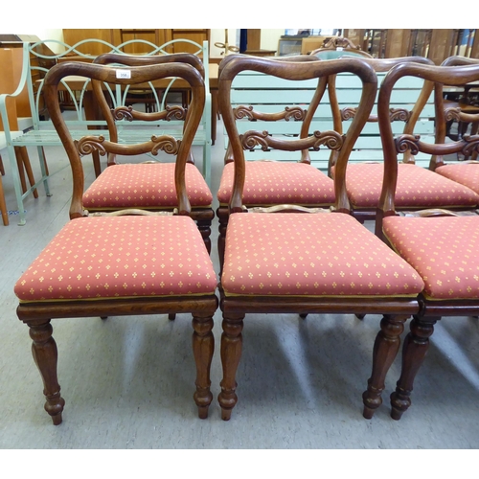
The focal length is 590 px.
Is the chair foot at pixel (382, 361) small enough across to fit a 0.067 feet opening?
No.

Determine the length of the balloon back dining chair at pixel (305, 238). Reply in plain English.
Along its longest axis, the balloon back dining chair at pixel (305, 238) measures 2.7 feet.

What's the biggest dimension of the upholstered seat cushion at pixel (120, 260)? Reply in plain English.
Physically, the upholstered seat cushion at pixel (120, 260) is about 1.4 feet in length.

